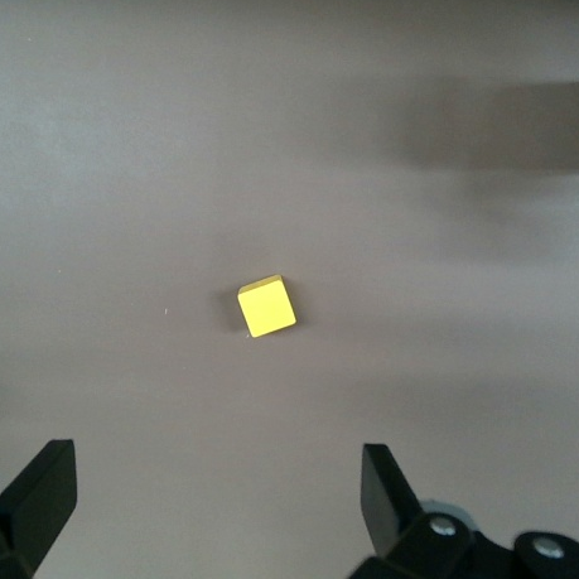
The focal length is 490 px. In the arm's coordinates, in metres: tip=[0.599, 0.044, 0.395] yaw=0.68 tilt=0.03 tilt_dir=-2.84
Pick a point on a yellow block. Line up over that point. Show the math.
Yellow block: pixel (265, 302)
Going straight down, the gripper lands at: (251, 300)
Gap right in the image ≈ 0.014 m
Gap up in the image ≈ -0.002 m
Image right, in the arm's axes = (cos(yaw), sin(yaw)) = (cos(0.68), sin(0.68)) = (0.778, 0.629)
Image up, in the arm's axes = (-sin(yaw), cos(yaw)) = (-0.629, 0.778)
Move = gap right × image right + gap up × image up = 0.014 × (0.778, 0.629) + (-0.002) × (-0.629, 0.778) = (0.012, 0.007) m
Target = tip + move = (0.599, 0.044) + (0.012, 0.007) = (0.611, 0.051) m
Length of the move = √(0.012² + 0.007²) = 0.014 m
Lined up to begin with (within 0.02 m)? 0.014 < 0.02, so yes
